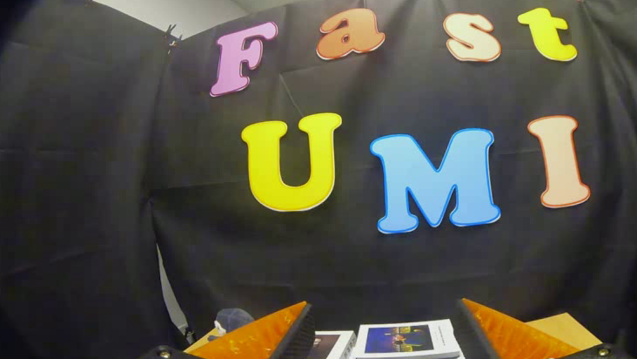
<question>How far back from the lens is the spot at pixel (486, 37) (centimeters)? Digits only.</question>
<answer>71.7</answer>
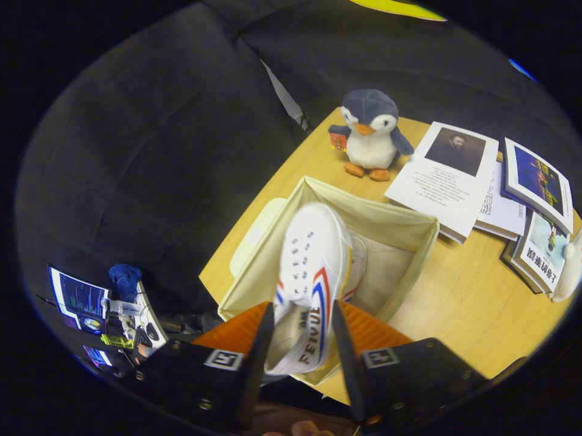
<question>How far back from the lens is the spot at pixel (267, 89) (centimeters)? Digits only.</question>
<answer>76.2</answer>
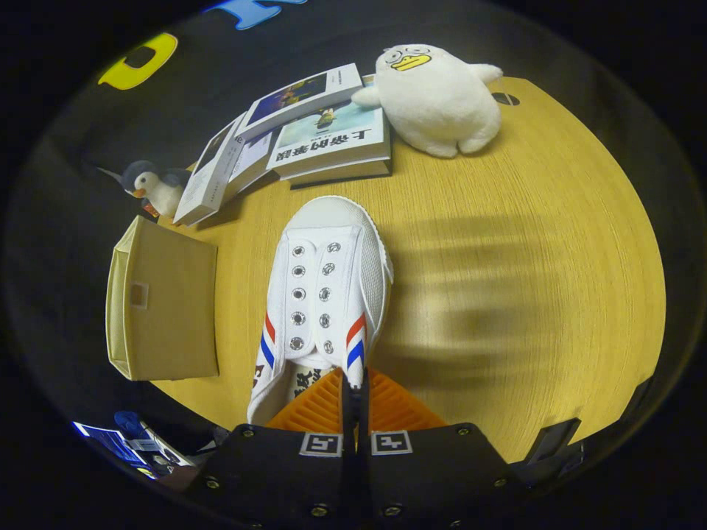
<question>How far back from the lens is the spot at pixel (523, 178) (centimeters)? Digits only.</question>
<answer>23.0</answer>
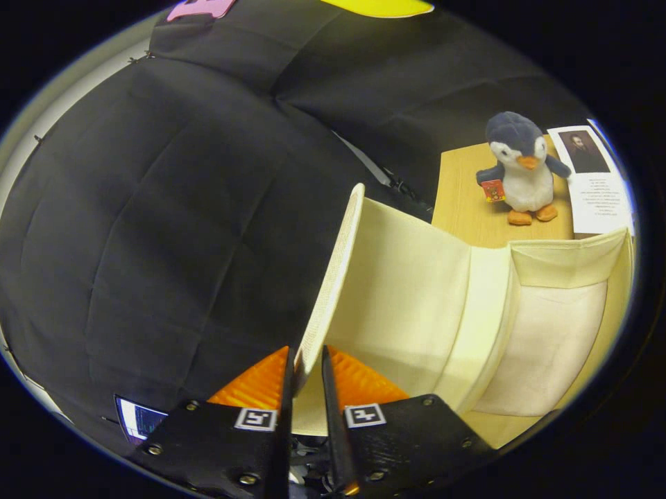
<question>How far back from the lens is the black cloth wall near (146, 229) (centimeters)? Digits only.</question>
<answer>45.1</answer>
